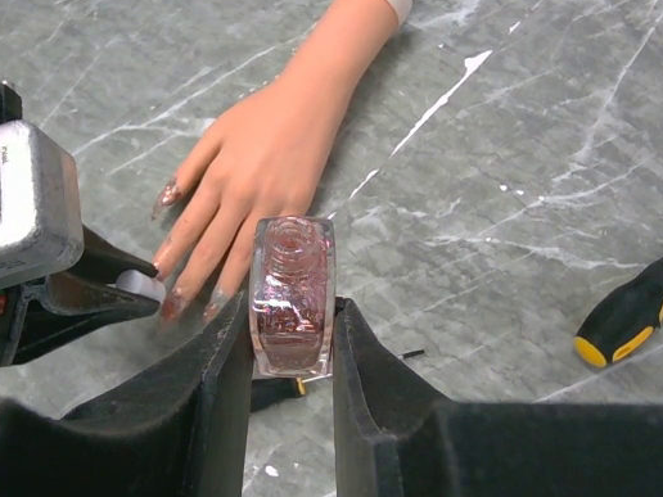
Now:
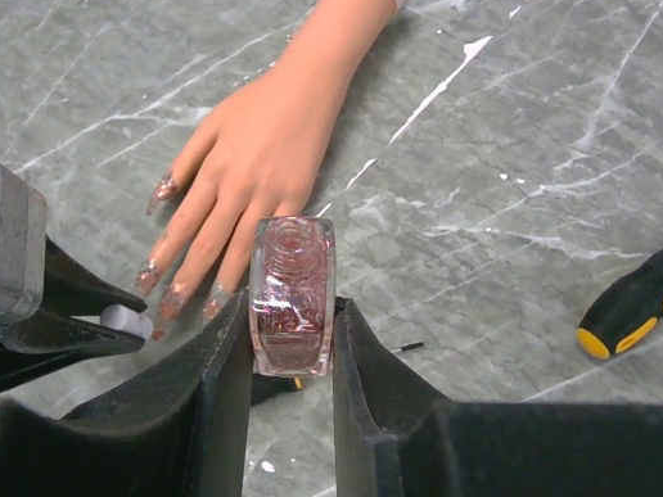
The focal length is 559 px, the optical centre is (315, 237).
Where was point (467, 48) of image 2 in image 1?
[467, 62]
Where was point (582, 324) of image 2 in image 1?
[580, 332]
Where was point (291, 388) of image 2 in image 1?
[294, 394]
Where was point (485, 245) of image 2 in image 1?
[485, 255]
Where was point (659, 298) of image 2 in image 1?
[655, 307]
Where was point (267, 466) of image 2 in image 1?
[271, 471]
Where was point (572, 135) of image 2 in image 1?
[570, 148]
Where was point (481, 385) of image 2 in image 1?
[480, 392]
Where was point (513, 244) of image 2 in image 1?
[512, 254]
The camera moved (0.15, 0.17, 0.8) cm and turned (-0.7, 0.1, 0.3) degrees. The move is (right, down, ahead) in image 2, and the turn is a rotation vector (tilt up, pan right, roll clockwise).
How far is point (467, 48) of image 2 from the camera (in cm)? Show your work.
In image 1: (467, 62)
Lens distortion: small
With the camera's turn undone = (467, 62) rotated by (0.7, -0.1, -0.3) degrees = (466, 54)
Disparity in y = 54 - 48 = 6 px, too small to triangulate
Estimated depth ≈ 37.3 cm
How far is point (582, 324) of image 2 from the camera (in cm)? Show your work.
In image 1: (580, 332)
Lens distortion: small
With the camera's turn undone = (580, 332) rotated by (0.7, -0.1, -0.3) degrees = (579, 324)
Disparity in x = 579 - 582 = -3 px, too small to triangulate
Estimated depth ≈ 30.5 cm
